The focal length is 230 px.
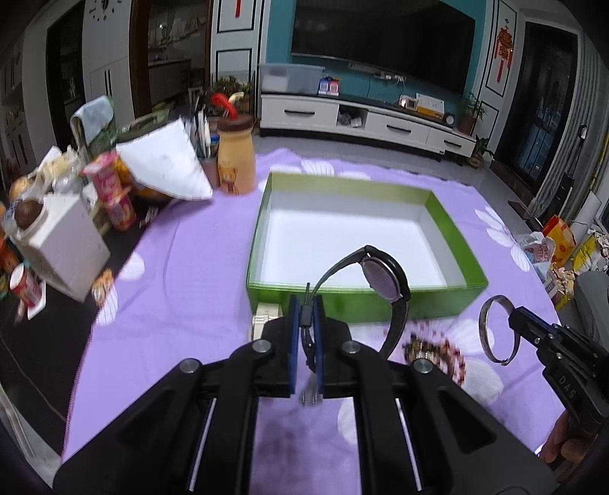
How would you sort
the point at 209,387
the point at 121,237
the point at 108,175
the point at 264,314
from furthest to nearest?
the point at 121,237 > the point at 108,175 > the point at 264,314 > the point at 209,387

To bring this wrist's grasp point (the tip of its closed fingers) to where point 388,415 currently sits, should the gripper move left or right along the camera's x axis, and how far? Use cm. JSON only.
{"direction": "right", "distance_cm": 2.2}

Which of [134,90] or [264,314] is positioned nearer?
[264,314]

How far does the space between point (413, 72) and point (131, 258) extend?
2.33 meters

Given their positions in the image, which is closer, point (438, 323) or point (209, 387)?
point (209, 387)

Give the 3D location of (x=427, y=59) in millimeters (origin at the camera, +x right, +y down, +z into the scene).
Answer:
(1106, -1635, 1395)

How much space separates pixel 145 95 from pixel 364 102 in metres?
2.27

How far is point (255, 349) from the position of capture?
0.08 metres

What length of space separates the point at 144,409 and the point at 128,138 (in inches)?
20.83

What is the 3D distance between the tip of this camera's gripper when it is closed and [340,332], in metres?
0.04

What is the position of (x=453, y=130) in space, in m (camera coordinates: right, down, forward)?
(1.407, -1.044, 1.698)

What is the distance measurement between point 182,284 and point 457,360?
361mm

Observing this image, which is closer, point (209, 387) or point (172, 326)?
point (209, 387)

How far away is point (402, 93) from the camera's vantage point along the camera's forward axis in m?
1.72

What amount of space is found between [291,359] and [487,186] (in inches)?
99.66

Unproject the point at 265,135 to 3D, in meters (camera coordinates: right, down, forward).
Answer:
(-0.328, -0.879, 1.792)

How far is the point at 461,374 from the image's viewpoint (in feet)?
0.66

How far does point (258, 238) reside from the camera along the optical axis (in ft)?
0.85

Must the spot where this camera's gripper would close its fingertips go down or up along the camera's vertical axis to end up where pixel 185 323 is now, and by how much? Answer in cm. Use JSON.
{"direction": "down", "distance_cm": 5.9}

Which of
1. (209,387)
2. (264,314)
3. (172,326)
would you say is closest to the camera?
(209,387)

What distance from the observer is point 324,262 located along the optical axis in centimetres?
31.6

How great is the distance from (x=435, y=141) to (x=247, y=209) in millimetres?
2060

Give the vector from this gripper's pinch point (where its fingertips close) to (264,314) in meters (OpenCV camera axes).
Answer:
(-0.034, 0.028, 0.061)

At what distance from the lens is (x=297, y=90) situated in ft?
5.00

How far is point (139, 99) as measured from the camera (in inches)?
65.38

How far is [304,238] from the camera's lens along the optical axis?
34.5 cm

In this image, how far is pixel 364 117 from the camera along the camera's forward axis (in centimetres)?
167.8
